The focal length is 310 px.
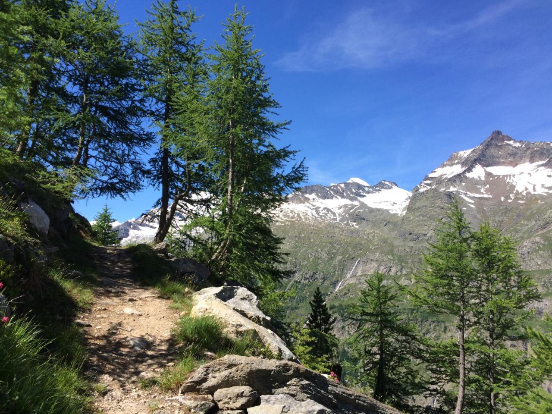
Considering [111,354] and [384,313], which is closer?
[111,354]

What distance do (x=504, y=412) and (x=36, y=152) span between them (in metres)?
30.1

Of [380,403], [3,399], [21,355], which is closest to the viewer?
[3,399]

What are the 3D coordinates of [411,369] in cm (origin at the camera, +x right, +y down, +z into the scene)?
(1029, 1239, 2327)

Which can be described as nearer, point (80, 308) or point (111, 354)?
point (111, 354)

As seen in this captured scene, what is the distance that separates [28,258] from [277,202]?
9.75 metres

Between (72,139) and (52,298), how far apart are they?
13.2 meters

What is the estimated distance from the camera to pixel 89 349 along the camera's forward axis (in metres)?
5.67

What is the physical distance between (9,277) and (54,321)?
123 centimetres

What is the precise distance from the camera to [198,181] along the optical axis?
17.4 m

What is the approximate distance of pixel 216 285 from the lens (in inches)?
493

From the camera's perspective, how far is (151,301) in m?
9.09

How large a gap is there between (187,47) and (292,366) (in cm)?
1965

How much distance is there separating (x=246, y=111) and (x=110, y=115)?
9.46 m

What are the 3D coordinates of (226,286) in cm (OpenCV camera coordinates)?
(-164, 263, 1007)

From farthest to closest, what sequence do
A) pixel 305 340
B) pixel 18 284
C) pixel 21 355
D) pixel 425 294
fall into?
pixel 425 294 → pixel 305 340 → pixel 18 284 → pixel 21 355

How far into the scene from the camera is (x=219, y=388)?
490 cm

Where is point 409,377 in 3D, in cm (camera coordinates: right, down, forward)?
(1017, 1299, 2323)

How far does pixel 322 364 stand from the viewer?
1677cm

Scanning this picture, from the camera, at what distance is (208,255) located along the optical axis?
14367 millimetres

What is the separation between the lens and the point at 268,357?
700cm

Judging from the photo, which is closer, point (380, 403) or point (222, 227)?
point (380, 403)

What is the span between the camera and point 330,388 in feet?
18.9
